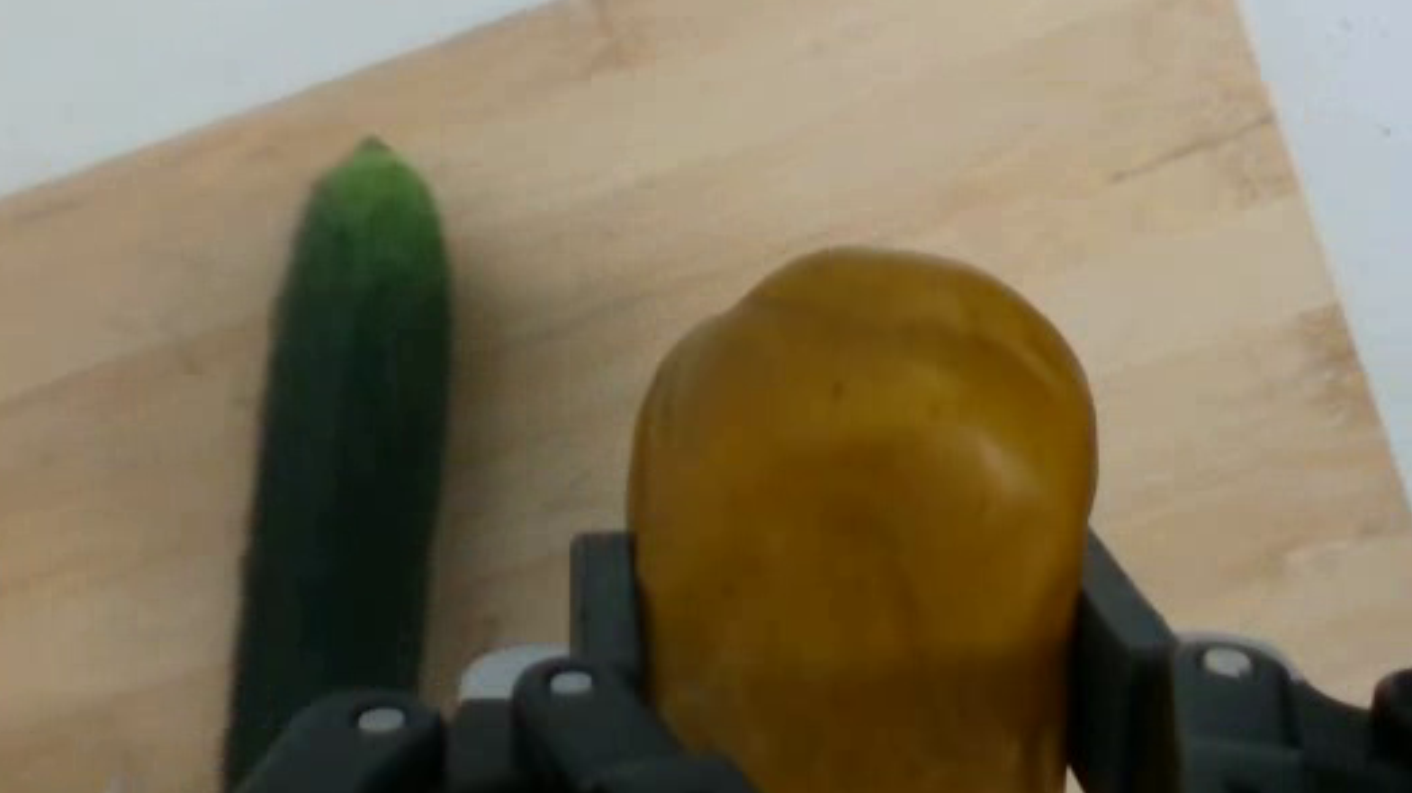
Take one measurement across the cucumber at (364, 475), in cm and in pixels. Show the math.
Actual span ≈ 3.8 cm
Opposite edges: (258, 464), (438, 483)
Apparent span = √((438 - 258)² + (483 - 464)²) = 181 px
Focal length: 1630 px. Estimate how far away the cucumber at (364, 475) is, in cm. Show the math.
Depth = focal length · actual span / apparent span = 1630 · 3.8 / 181 = 34.2 cm
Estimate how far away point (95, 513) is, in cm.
37.0
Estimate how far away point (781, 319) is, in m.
0.176
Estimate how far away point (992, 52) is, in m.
0.346
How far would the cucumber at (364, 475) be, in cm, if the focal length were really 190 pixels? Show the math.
Depth = focal length · actual span / apparent span = 190 · 3.8 / 181 = 4.0 cm
